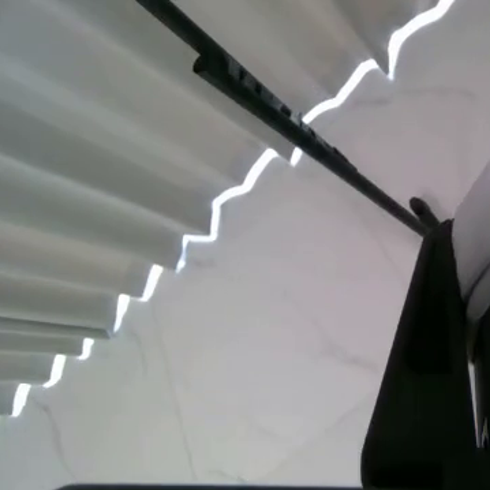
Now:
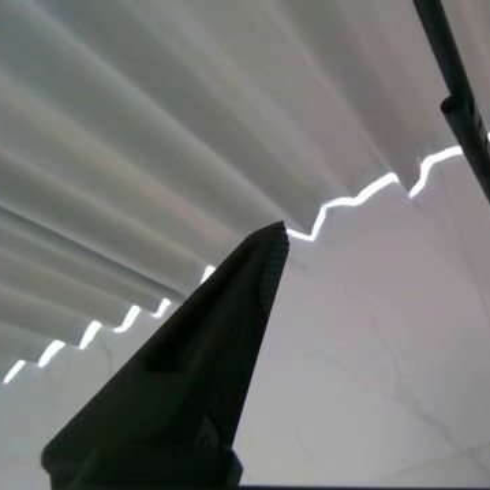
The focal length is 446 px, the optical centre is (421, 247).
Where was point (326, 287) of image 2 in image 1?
[239, 276]
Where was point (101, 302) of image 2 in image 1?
[18, 363]
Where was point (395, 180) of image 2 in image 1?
[274, 155]
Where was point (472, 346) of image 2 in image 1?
[381, 284]
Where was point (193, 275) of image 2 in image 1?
[105, 307]
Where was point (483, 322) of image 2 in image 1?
[386, 261]
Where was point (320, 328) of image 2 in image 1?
[244, 315]
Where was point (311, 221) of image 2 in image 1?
[207, 222]
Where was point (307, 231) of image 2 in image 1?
[206, 232]
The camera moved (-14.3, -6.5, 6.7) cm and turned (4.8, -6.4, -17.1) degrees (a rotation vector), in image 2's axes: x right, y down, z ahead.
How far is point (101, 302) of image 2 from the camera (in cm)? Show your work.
In image 1: (18, 363)
Lens distortion: too large to triangulate
Depth by eye ≈ 154.6 cm
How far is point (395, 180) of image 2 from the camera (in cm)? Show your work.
In image 1: (274, 155)
Lens distortion: small
With the camera's turn undone = (274, 155) rotated by (-4.8, 6.4, 17.1) degrees = (355, 165)
Parallax in x = 355 - 395 = -40 px
Pixels from centre = 355 - 421 = -66 px
Depth = (focal length * move right - pixels from centre * move ahead) / parallax = (446 * (-14.3) - (-66) * 6.7) / (-40) = (-6377.8 - (-442.2)) / (-40) = -5935.6 / (-40) = 148.4 cm
